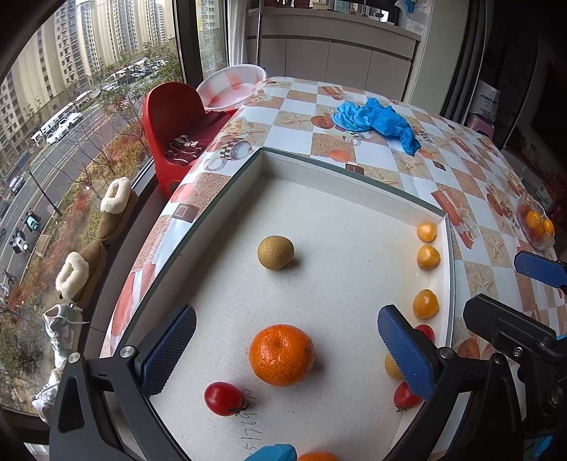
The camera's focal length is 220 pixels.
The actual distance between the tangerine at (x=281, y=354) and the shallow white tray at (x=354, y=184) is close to 170mm.
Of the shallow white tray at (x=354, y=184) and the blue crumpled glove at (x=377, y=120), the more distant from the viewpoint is the blue crumpled glove.
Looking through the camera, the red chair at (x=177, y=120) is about 674mm away.
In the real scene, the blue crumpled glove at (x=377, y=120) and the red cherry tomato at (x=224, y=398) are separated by 410mm, point to point.
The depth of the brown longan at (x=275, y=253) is 158mm.
